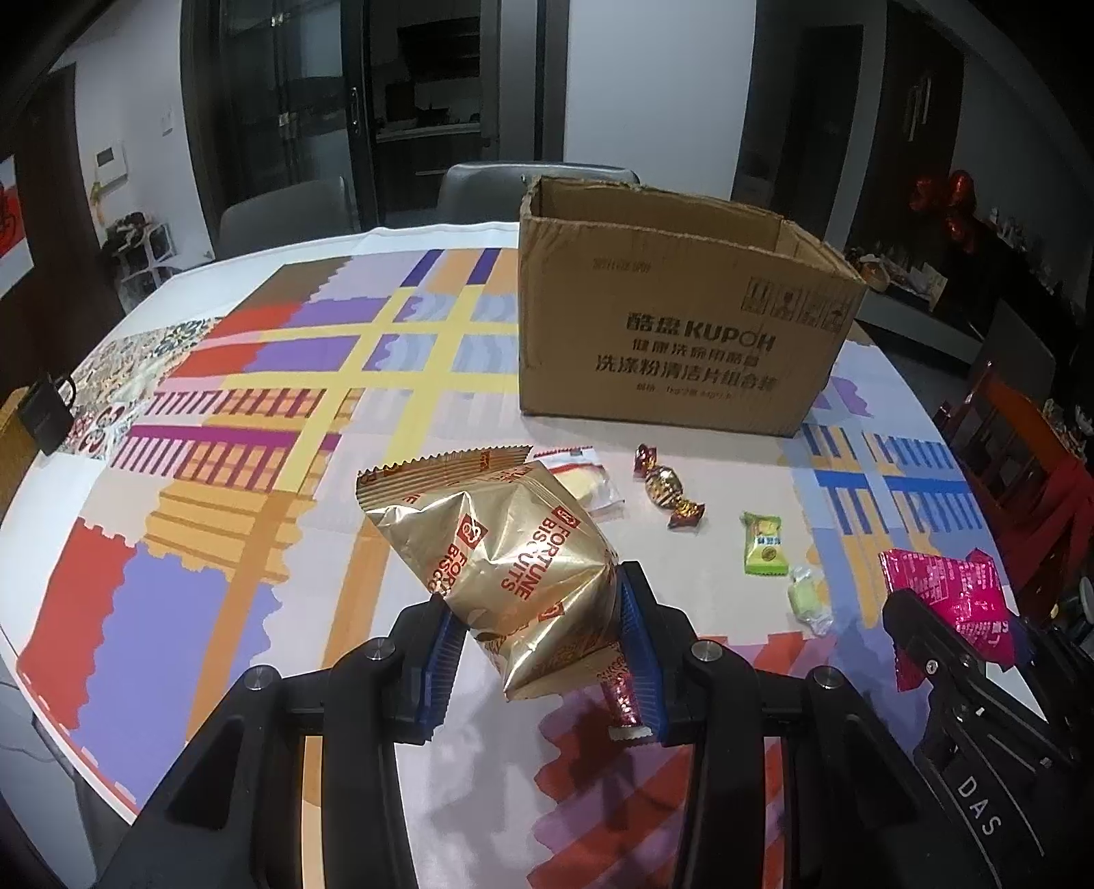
Query: Which is longer in reality, the cardboard box at 682,310 or the gold biscuit packet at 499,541?
A) the gold biscuit packet
B) the cardboard box
Result: B) the cardboard box
Query: Seen from the wrist camera, is moving the cardboard box at 682,310 toward the gold biscuit packet a move to the right or to the left?
A) right
B) left
Result: B) left
Query: Tell me whether the cardboard box at 682,310 needs to go down or up in the image to reach the gold biscuit packet.
A) down
B) up
Result: A) down
Query: Camera-relative depth: does the gold biscuit packet move closer or farther to get to the cardboard box at 682,310?
A) closer
B) farther
Result: B) farther
